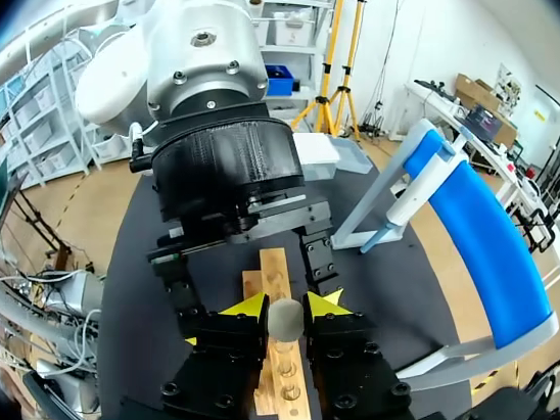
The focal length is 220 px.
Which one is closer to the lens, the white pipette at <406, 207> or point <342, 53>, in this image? The white pipette at <406, 207>.
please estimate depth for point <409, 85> 1683mm.
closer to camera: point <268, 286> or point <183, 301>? Point <183, 301>.
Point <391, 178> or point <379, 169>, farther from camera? Point <379, 169>.
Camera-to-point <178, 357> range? 254mm.
